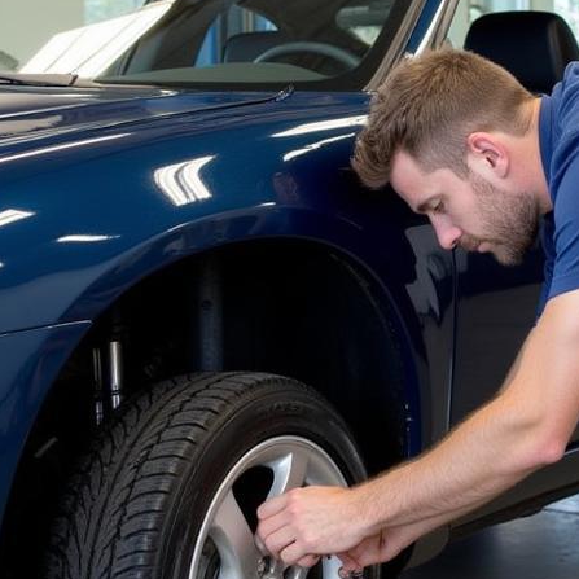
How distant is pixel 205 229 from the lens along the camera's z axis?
2130mm

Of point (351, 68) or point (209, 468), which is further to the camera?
point (351, 68)

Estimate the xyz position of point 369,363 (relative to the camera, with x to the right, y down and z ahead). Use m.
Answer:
(0.13, 0.11, 2.50)

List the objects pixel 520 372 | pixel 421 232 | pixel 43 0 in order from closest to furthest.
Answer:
pixel 520 372, pixel 421 232, pixel 43 0

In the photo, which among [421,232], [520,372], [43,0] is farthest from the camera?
[43,0]

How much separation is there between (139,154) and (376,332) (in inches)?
21.0

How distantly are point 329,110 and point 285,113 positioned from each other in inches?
3.3

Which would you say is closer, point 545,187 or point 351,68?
point 545,187

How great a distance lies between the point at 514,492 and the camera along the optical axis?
2705 mm

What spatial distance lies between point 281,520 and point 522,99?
0.65 meters

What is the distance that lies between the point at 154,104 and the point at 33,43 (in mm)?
598

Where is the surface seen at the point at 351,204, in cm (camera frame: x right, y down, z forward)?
(9, -12, 233)

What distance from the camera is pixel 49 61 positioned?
2777mm

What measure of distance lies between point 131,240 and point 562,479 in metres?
1.12

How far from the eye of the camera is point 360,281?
2.38 meters

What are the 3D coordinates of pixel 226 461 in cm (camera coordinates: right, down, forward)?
(-8, 23, 213)

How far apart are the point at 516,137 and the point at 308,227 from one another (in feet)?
1.04

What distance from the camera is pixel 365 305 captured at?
2442 millimetres

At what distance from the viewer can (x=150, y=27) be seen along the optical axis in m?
2.80

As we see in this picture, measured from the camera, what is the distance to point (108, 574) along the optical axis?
205 centimetres

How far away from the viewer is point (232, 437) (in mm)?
2139

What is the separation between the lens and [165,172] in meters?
2.11

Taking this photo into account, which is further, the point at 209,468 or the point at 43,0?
the point at 43,0
